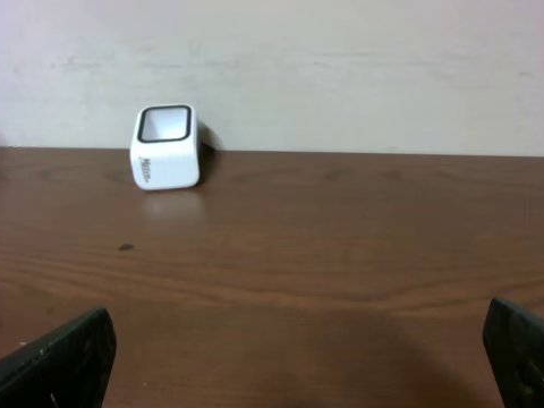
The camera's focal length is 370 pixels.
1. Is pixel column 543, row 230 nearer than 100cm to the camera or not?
yes
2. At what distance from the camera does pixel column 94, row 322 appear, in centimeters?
8.9cm
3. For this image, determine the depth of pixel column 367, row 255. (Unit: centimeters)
37.6cm
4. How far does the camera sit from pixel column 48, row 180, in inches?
22.0in
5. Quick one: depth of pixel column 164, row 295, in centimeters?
34.3cm
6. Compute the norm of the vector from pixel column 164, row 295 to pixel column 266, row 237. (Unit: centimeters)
12.4cm
